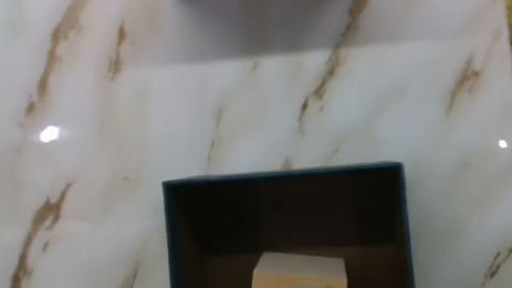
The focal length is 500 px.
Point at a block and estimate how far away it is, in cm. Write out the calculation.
Position in the image: (298, 283)
Edges: (251, 285), (346, 285)
Size in pixels = 346 - 251 = 95 px
True size ≈ 5.9 cm
Depth = focal length * true size / size in pixels = 500 * 5.9 / 95 = 31.1 cm
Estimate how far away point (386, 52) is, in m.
0.363
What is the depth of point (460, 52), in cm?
36.0
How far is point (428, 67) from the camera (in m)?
0.362
